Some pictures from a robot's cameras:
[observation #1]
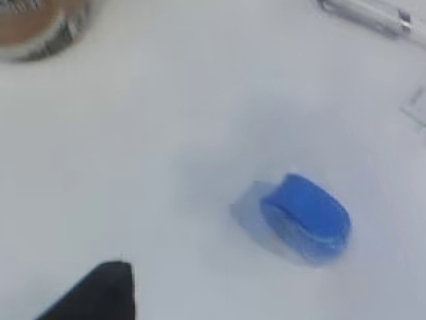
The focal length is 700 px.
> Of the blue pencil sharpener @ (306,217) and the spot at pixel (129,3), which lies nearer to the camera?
the blue pencil sharpener @ (306,217)
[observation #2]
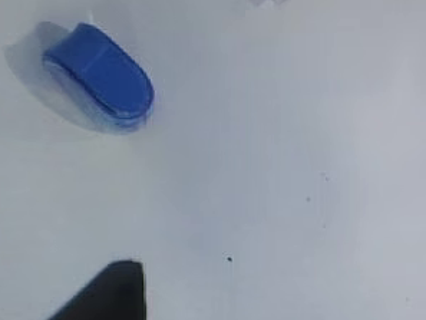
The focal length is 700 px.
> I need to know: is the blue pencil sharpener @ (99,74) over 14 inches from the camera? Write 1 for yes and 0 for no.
0
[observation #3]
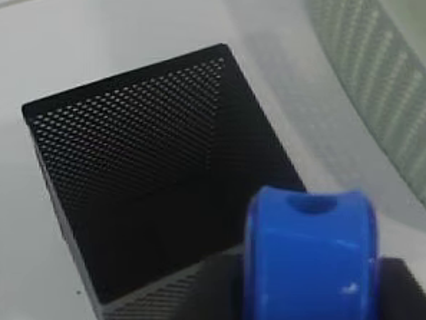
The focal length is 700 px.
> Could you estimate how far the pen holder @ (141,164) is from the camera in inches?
11.7 inches
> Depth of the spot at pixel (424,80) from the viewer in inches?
10.9 inches
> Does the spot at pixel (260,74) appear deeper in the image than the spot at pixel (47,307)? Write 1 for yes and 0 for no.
1
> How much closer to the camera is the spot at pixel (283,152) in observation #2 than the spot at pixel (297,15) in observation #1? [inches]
2.2 inches
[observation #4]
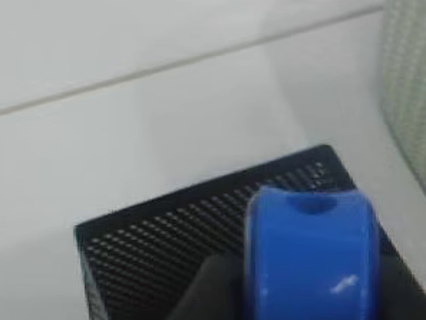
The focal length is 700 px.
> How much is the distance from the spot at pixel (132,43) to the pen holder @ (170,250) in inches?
7.0 inches
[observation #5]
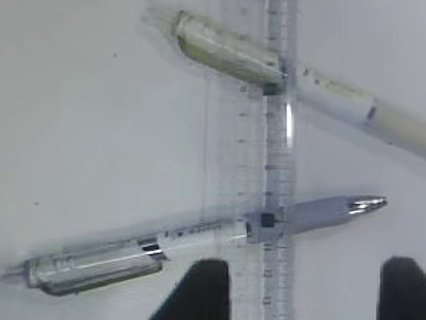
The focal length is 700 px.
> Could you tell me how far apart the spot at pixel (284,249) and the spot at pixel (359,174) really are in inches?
1.6 inches
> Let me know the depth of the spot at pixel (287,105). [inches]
10.8 inches
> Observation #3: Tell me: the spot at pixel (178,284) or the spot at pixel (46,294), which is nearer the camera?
the spot at pixel (178,284)
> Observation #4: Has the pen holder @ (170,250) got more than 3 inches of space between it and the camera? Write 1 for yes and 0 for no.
1
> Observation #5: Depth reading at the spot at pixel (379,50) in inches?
10.9 inches
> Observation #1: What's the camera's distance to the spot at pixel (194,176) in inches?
12.3 inches
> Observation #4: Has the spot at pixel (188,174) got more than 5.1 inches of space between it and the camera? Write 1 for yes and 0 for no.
1
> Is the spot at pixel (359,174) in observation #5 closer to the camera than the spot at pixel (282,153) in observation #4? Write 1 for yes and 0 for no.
1
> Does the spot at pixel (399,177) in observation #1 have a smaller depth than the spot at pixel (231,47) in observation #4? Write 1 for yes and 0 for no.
1
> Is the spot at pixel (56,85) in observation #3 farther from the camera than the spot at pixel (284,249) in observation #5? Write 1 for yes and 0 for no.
1
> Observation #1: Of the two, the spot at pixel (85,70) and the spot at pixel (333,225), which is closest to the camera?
the spot at pixel (333,225)
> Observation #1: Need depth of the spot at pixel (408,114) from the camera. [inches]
12.8 inches
